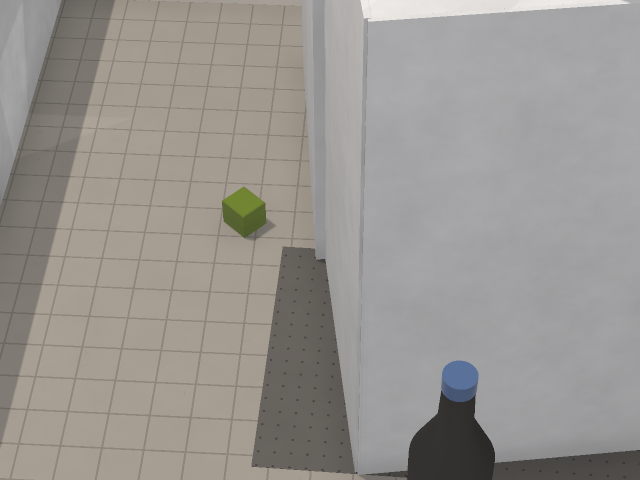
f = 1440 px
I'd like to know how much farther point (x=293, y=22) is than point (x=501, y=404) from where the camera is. 0.56 meters
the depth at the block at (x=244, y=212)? 1.67 meters
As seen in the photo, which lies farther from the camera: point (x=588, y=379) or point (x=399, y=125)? Point (x=588, y=379)
